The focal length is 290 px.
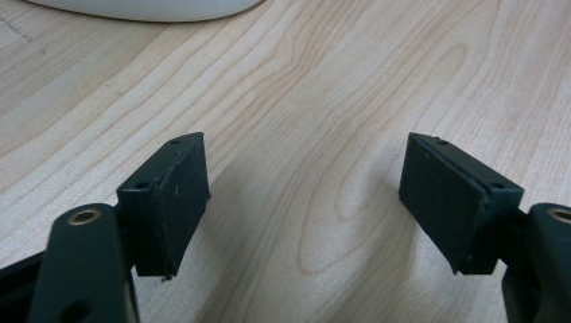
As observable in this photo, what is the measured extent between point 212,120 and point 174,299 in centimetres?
6.5

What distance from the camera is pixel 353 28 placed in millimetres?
139

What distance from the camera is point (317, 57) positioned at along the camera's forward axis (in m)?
0.132

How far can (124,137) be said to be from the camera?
0.371 ft

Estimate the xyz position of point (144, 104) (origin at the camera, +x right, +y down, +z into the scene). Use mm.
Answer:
(-58, -23, 120)

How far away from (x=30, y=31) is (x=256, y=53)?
10.8cm

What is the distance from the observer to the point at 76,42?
0.440 feet

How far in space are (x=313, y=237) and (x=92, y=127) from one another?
96 mm

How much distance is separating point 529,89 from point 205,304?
155mm

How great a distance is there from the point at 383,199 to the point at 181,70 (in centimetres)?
10.0

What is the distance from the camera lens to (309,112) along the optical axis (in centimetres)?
11.9

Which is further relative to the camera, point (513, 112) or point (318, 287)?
point (513, 112)

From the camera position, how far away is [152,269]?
0.061m

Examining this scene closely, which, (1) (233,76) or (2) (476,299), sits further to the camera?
(1) (233,76)

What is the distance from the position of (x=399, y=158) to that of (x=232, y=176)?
0.208ft

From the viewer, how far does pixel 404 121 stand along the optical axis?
4.63 inches

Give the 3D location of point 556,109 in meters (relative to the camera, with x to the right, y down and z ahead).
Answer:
(0.114, -0.021, 0.121)

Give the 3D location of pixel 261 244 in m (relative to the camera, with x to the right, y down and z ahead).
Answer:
(-0.007, 0.028, 0.097)

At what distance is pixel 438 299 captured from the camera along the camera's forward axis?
0.090 m

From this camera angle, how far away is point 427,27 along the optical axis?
141 mm

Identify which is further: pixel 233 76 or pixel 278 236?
pixel 233 76
